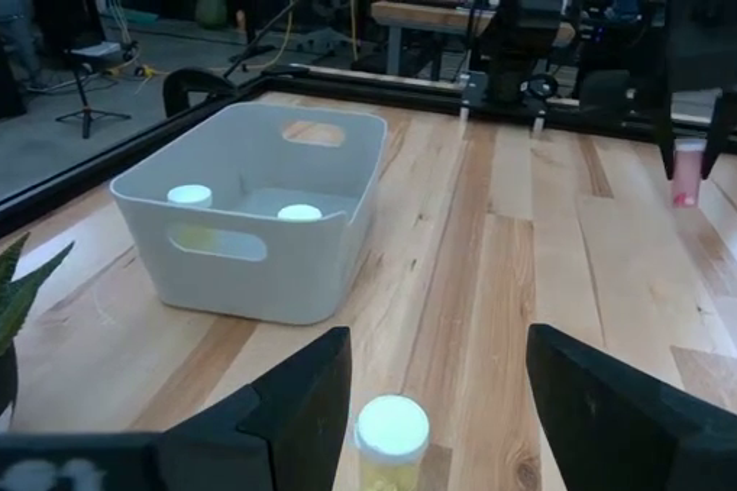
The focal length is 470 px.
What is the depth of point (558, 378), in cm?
8.9
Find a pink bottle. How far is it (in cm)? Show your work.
Pixel: (689, 147)
Edges: (684, 207), (691, 137)
Span in the image = √((691 − 684)² + (207 − 137)²) = 70 px
Real span ≈ 6.4 cm
Depth = focal length × real span / span in the image = 470 × 6.4 / 70 = 43.0 cm
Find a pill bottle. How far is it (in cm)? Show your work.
Pixel: (393, 426)
Edges: (359, 458), (422, 458)
Span in the image = 422 − 359 = 63 px
Real span ≈ 2.4 cm
Depth = focal length × real span / span in the image = 470 × 2.4 / 63 = 17.9 cm
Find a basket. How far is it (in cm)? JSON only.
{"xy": [245, 262], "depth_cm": 27.5}
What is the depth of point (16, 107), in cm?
293.7
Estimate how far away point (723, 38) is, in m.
0.357
